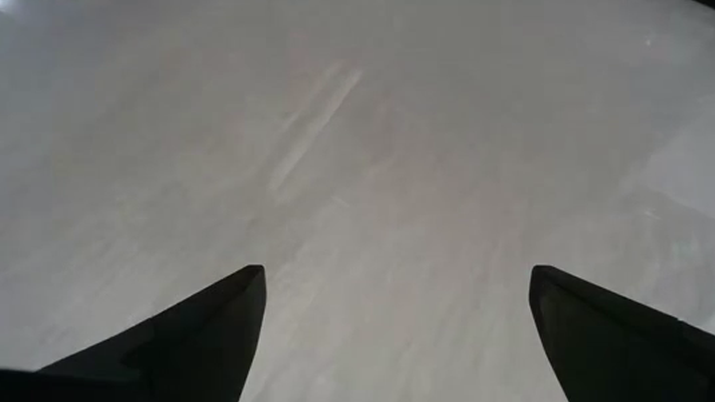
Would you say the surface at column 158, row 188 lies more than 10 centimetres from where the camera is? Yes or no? yes
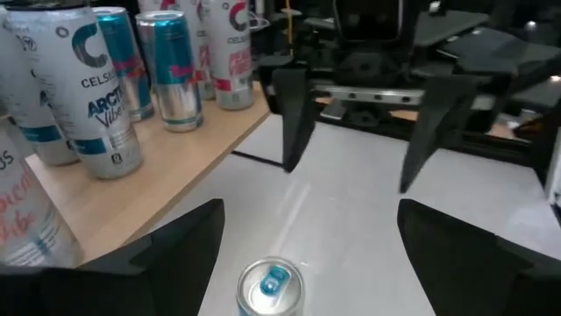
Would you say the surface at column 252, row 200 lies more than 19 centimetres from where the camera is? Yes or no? yes
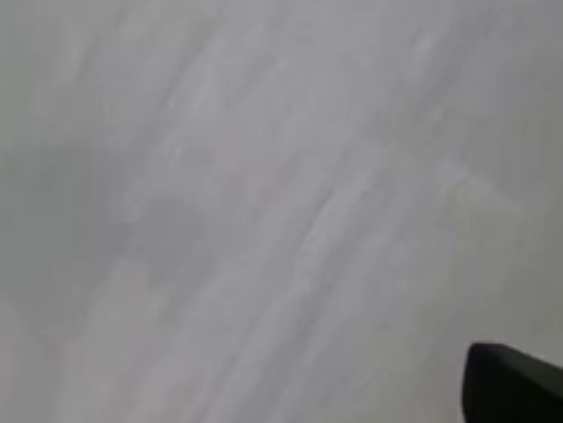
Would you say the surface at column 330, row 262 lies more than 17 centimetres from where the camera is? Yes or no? yes
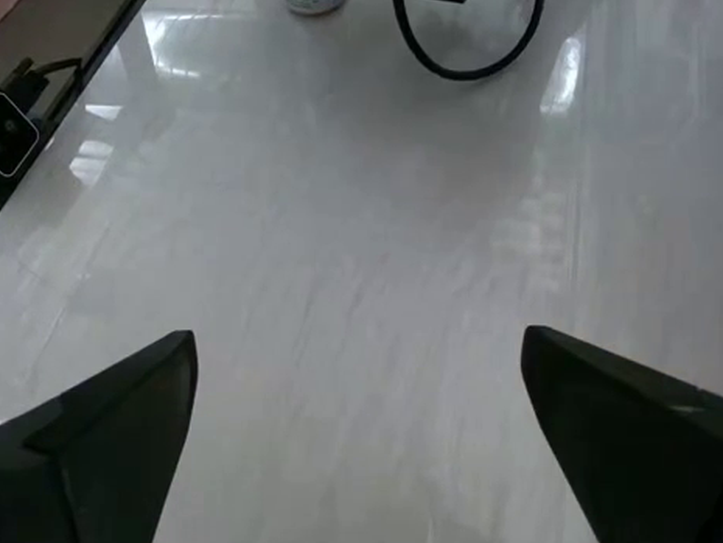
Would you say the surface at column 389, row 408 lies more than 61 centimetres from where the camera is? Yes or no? no
